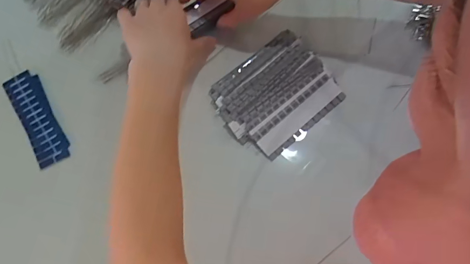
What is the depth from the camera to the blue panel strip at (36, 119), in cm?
45.5
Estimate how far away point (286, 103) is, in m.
0.44
